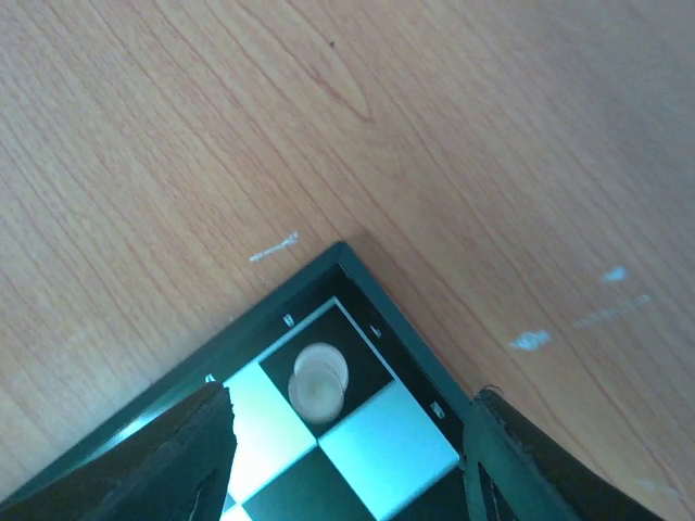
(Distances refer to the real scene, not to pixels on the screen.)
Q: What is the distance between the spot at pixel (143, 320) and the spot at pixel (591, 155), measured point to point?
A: roughly 0.17m
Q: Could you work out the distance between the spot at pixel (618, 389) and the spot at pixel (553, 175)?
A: roughly 0.08m
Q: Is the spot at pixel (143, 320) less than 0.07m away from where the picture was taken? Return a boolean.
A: false
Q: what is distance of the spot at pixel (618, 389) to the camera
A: roughly 0.15m
